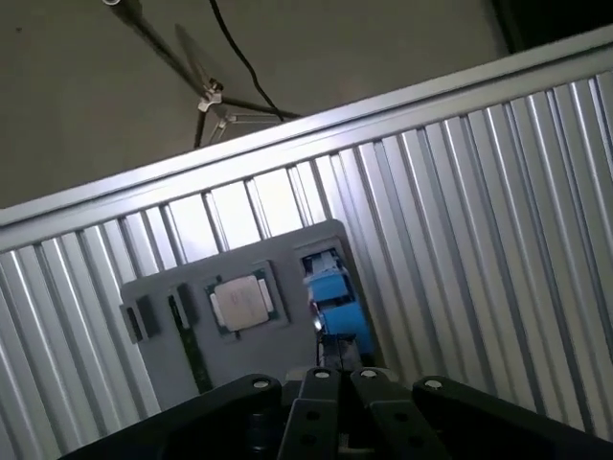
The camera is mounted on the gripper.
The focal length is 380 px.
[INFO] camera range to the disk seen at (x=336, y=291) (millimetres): 197
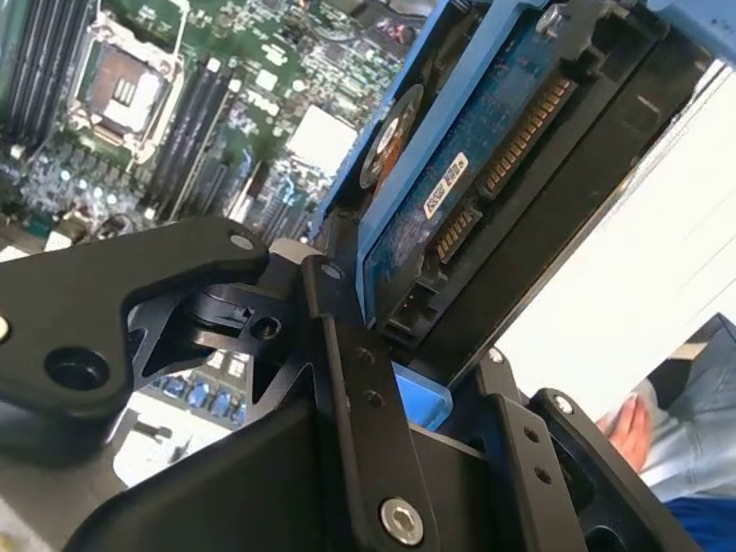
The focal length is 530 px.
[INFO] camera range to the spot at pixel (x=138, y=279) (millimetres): 85
